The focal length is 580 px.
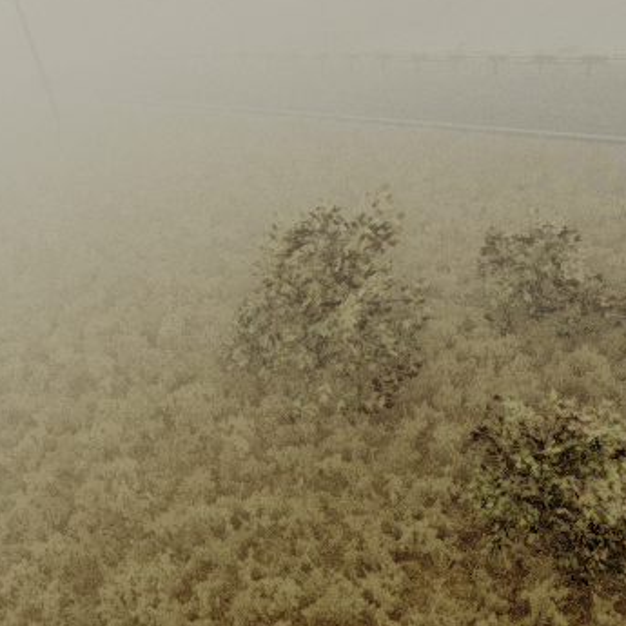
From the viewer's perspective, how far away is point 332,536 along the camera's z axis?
7.84 m

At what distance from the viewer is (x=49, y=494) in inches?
343

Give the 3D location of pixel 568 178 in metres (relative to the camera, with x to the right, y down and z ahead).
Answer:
(6.91, -3.54, 16.71)

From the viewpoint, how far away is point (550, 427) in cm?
733

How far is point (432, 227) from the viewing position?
50.6 ft

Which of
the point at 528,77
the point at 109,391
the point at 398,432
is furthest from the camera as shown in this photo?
the point at 528,77

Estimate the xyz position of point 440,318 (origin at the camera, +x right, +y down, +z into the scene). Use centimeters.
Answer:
(258, 18, 1217)

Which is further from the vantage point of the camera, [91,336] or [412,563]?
[91,336]

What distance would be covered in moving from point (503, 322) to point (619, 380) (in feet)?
6.92

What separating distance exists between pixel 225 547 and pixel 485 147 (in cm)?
1631

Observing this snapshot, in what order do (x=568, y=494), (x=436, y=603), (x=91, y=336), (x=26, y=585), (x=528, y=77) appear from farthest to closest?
1. (x=528, y=77)
2. (x=91, y=336)
3. (x=26, y=585)
4. (x=436, y=603)
5. (x=568, y=494)

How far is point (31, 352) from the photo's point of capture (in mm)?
12449

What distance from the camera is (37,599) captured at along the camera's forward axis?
7.10 m

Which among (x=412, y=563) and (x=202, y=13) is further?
(x=202, y=13)

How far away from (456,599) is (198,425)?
489cm

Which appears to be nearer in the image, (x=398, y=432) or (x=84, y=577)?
(x=84, y=577)

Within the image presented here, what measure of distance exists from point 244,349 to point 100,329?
409 cm

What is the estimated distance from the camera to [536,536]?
661 cm

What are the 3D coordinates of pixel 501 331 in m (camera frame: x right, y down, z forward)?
(3.51, 0.41, 11.18)

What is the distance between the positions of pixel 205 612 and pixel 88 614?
4.96ft

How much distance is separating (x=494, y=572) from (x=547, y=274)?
4.95m

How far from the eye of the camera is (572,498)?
6535 mm

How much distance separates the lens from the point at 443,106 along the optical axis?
79.5ft
